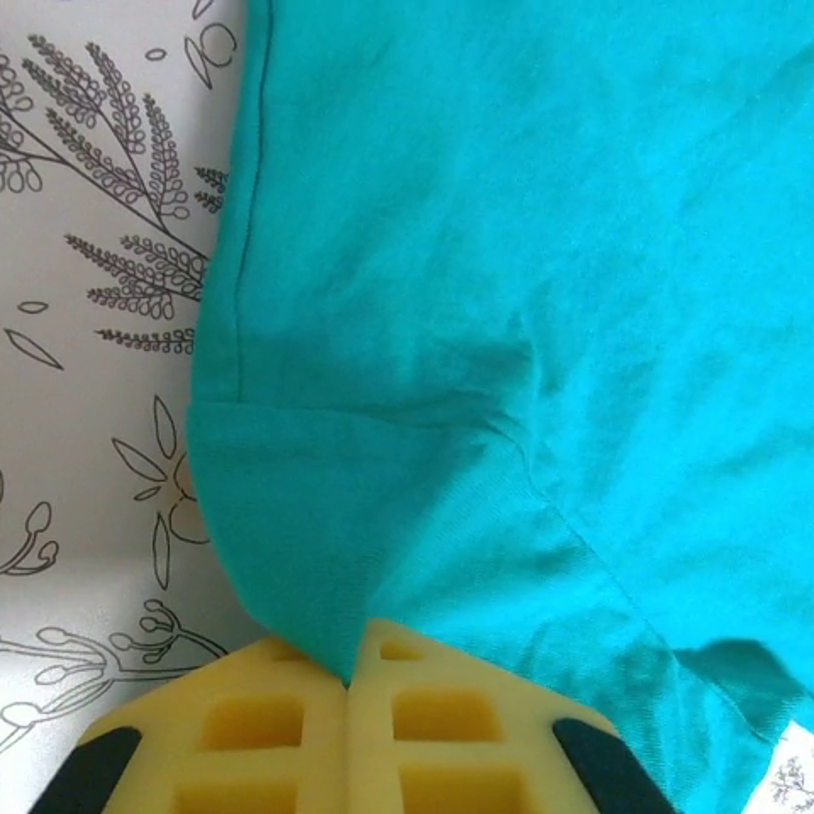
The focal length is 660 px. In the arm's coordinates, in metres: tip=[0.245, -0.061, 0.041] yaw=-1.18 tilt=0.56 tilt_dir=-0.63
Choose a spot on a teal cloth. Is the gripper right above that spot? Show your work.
Teal cloth: at (533, 382)
Where the gripper would land: (270, 577)
Offset right in the picture ~ 0.055 m
Offset up in the picture ~ 0.032 m
Picture right, in the arm's axes = (cos(yaw), sin(yaw)) = (cos(-1.18), sin(-1.18)) = (0.381, -0.925)
Picture up, in the arm's axes = (-sin(yaw), cos(yaw)) = (0.925, 0.381)
Move = offset right * picture right + offset up * picture up = 0.055 * (0.381, -0.925) + 0.032 * (0.925, 0.381) = (0.051, -0.039) m
New position = tip + move = (0.245, -0.061) + (0.051, -0.039) = (0.296, -0.100) m
Length of the move = sqrt(0.051**2 + (-0.039)**2) = 0.064 m
Lined up (within 0.02 m)? 0.064 >= 0.02, so no
